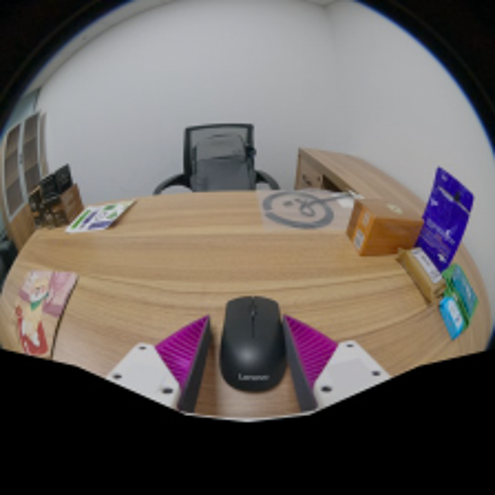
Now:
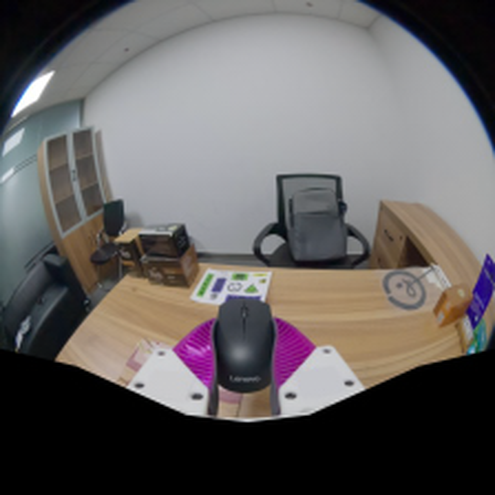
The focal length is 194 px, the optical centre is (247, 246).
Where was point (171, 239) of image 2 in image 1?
[54, 178]
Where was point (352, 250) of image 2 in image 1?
hidden
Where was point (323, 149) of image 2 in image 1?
[242, 103]
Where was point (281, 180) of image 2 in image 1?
[190, 132]
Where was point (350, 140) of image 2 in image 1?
[273, 95]
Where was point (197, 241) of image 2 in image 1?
hidden
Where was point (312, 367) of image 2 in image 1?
on the gripper
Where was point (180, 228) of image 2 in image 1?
[62, 168]
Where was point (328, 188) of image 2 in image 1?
[234, 134]
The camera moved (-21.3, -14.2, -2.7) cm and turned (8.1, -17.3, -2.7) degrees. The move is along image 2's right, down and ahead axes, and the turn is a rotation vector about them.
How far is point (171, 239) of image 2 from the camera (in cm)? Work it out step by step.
Same point in image 1: (54, 178)
Lens distortion: too large to triangulate
Estimated depth: about 46.8 cm
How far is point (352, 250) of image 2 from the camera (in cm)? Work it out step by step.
Same point in image 1: hidden, so can't triangulate
Estimated depth: about 175.8 cm
